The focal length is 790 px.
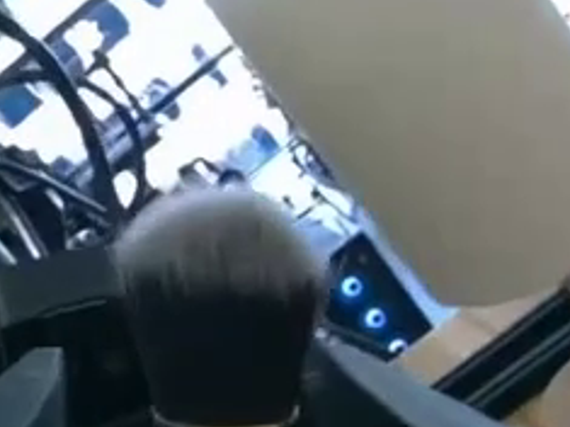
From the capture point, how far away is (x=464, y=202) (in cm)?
46.7

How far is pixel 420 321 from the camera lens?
7.595 ft

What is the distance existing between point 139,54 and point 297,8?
4289 mm

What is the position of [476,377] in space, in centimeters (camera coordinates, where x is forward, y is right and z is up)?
(71.2, 15.9, -14.1)

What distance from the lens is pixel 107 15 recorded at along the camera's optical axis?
451.0 cm

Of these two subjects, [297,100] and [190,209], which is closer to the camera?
[190,209]

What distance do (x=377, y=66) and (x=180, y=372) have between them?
362 millimetres

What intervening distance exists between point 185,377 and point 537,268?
0.40 m

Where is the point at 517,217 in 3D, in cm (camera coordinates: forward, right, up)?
(46.3, 12.3, -0.3)

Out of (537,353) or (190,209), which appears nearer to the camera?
(190,209)

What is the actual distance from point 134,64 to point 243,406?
182.21 inches

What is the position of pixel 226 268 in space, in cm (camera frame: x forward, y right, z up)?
(9.5, -0.7, -0.7)

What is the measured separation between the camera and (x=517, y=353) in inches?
27.86

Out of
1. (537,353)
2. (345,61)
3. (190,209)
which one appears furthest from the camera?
(537,353)

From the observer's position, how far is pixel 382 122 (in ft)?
1.50

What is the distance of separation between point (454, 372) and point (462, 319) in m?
0.09

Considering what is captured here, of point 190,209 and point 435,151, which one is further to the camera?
point 435,151

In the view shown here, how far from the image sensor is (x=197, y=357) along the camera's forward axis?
9.8 centimetres

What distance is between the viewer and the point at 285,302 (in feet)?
0.32

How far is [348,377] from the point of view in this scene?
98 millimetres

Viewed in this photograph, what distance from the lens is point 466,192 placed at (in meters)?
0.47

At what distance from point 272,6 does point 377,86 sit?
0.233 feet

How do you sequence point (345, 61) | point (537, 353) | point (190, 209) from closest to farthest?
point (190, 209) < point (345, 61) < point (537, 353)
